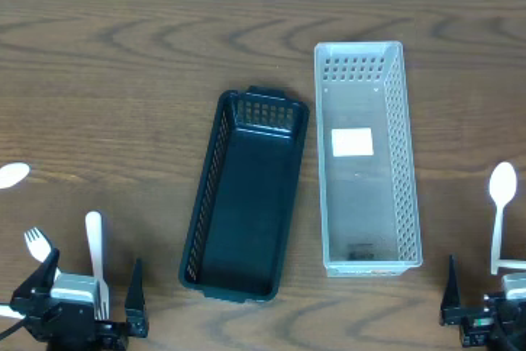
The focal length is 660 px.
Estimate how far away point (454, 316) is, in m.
0.714
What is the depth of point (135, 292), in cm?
71.4
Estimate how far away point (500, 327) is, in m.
0.691
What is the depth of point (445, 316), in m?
0.712
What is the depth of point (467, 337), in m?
0.714
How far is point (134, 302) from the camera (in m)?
0.704
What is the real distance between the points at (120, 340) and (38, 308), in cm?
9.2
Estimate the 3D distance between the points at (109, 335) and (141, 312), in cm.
4.0
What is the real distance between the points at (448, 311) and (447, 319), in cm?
1.9
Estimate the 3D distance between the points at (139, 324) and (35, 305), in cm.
11.0
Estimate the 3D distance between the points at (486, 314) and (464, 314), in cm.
2.2
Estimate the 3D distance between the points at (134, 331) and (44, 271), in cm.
11.7
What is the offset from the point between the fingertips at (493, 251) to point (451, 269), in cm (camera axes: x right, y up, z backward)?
-5.2, -1.9, 1.3
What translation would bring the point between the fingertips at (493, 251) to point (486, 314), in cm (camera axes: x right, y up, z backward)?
-3.0, -6.3, 6.0
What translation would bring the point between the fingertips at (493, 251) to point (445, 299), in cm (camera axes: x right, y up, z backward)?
-6.7, -5.0, 4.1
